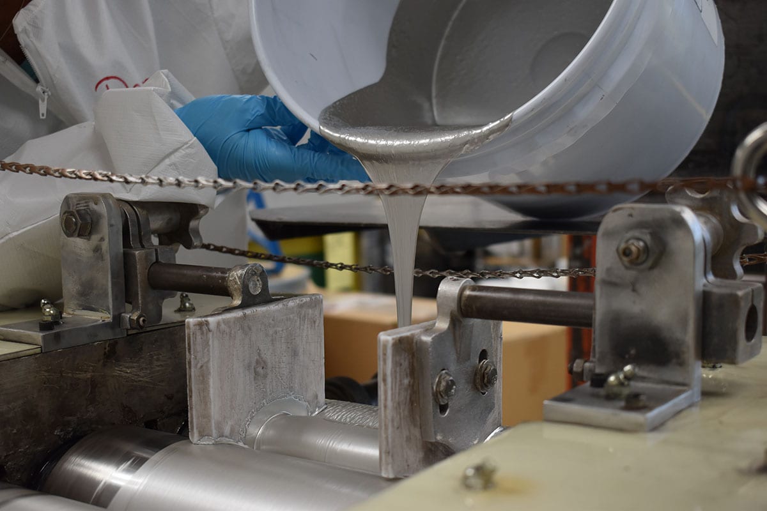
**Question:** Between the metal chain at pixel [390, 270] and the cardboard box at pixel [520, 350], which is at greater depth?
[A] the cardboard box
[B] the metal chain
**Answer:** [A] the cardboard box

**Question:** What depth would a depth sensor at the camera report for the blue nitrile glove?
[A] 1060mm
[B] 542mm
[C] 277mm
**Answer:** [A] 1060mm

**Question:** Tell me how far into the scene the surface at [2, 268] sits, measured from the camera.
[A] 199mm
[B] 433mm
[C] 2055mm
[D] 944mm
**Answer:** [D] 944mm

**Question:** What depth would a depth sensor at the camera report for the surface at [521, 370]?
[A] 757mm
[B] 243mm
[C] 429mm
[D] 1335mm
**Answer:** [D] 1335mm

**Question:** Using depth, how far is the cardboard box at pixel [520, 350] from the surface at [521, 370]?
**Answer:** 24mm

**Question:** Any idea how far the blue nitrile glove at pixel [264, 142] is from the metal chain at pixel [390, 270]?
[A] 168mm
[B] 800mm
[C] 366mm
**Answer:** [A] 168mm

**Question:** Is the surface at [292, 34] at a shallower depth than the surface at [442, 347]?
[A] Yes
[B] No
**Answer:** [B] No

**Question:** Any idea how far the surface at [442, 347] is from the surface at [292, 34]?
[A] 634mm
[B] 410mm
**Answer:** [B] 410mm

